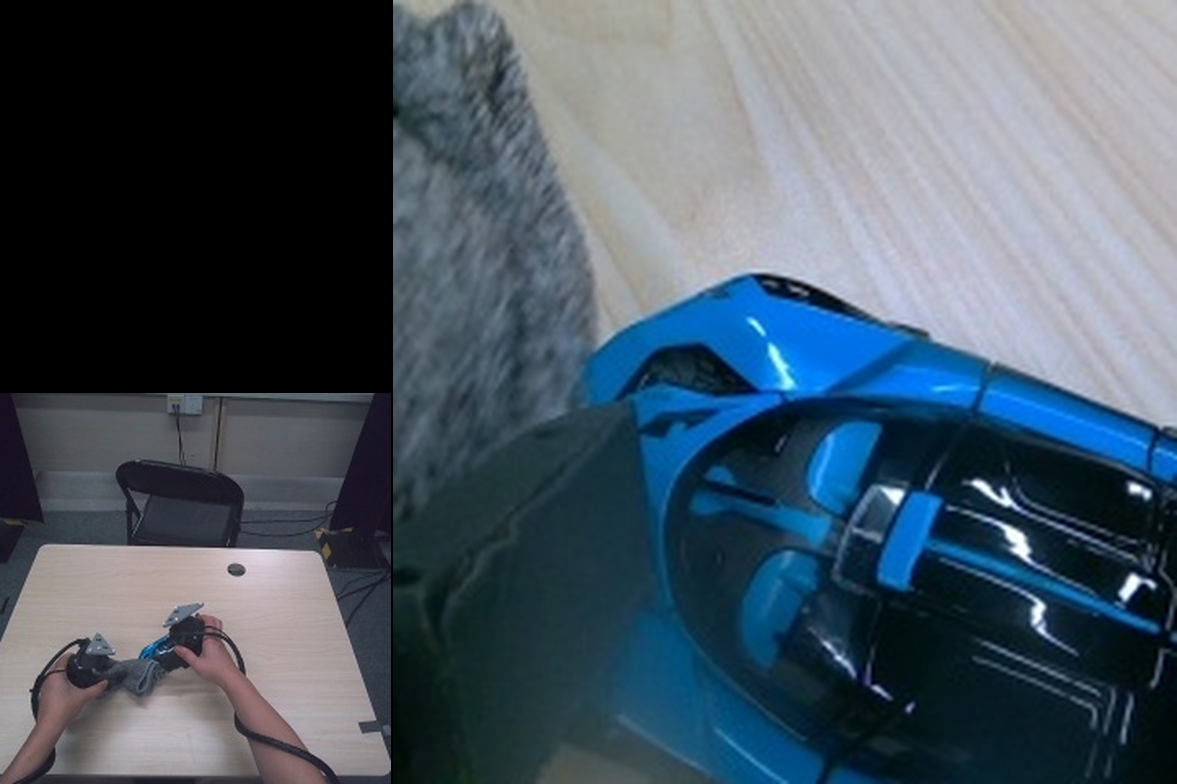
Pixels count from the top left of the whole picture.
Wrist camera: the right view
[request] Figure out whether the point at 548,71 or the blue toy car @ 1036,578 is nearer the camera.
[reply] The blue toy car @ 1036,578.
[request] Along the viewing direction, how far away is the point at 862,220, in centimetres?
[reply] 15.2 centimetres.
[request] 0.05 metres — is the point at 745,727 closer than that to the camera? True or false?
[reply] False.
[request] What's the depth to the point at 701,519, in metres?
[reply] It's about 0.091 metres away.
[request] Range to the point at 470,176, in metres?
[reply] About 0.135 metres from the camera.
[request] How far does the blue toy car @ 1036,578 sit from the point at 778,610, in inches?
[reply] Just about 1.1 inches.
